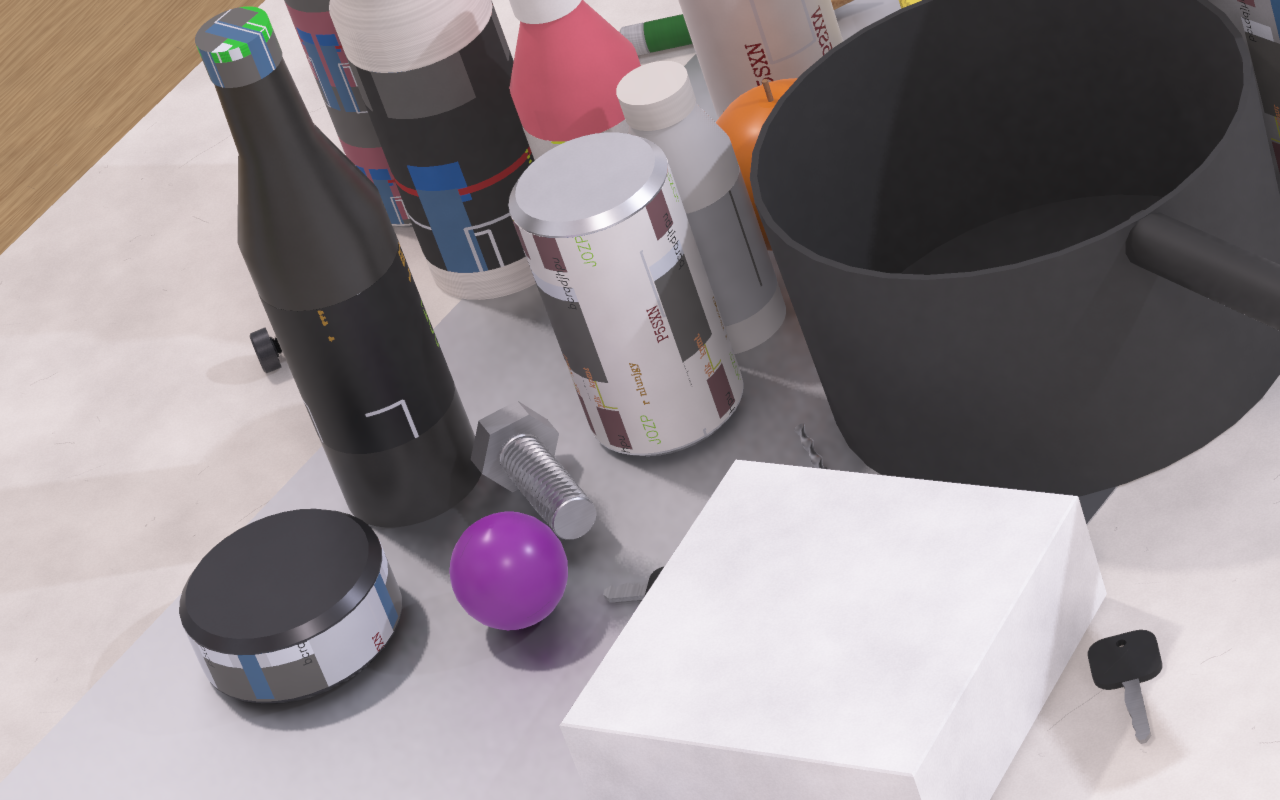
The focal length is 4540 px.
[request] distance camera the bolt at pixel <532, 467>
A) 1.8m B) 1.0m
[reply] A
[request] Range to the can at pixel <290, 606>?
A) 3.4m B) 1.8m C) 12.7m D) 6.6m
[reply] B
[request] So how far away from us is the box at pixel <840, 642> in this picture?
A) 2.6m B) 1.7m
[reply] B
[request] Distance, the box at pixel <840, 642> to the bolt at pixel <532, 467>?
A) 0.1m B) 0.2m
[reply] B
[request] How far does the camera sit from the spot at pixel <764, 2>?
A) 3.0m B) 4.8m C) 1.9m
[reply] C
